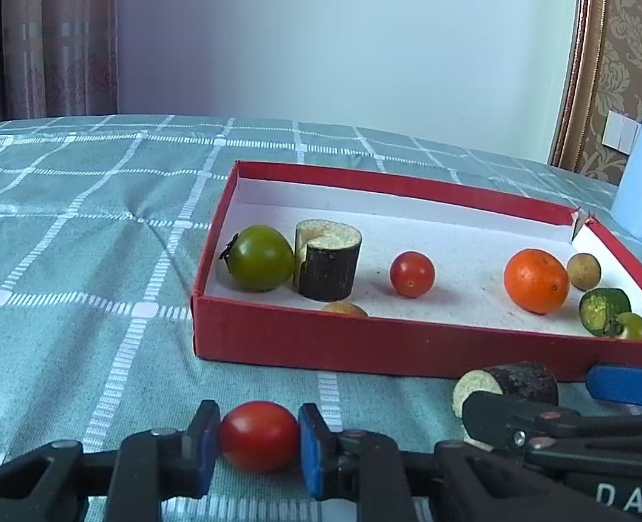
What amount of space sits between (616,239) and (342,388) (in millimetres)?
300

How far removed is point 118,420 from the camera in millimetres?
155

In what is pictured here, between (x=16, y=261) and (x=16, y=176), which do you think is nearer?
(x=16, y=261)

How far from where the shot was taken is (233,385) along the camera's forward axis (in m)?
0.19

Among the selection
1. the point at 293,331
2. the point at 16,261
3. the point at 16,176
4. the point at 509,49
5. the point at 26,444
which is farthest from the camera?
the point at 509,49

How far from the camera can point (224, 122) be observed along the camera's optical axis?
0.62m

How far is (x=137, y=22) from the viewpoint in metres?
1.11

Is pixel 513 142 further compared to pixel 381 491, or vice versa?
pixel 513 142

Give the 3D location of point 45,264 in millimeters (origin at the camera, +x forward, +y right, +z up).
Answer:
(243, -170, 1)

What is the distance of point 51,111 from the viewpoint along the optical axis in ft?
3.35

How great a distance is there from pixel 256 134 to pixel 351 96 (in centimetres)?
66.5

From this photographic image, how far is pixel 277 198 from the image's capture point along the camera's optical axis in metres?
0.35

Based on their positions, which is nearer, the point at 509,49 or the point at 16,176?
the point at 16,176

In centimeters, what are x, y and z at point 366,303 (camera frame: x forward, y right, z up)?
(25.3, 2.6, -2.3)

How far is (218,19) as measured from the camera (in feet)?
3.58

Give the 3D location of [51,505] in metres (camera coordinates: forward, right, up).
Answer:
(0.058, -0.045, -0.041)

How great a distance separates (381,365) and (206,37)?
1186mm

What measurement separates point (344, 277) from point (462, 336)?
0.253 ft

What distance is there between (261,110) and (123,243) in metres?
1.01

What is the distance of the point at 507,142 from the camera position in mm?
1108

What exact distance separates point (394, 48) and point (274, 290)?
1.01 m

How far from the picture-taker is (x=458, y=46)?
1.03 metres

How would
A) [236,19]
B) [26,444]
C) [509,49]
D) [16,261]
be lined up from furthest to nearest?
[236,19] > [509,49] > [16,261] > [26,444]
